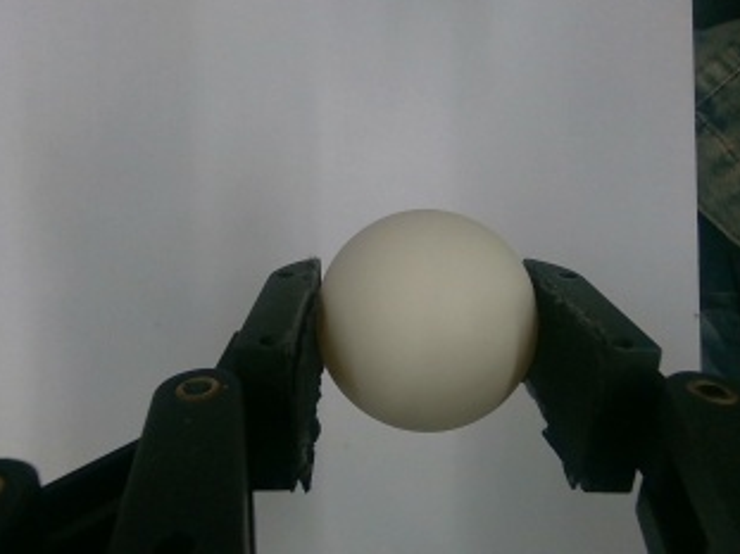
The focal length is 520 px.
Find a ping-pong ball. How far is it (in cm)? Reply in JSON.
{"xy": [427, 288], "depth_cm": 7.6}
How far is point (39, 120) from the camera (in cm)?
24.0
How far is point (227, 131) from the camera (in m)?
0.242
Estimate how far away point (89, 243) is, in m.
0.242
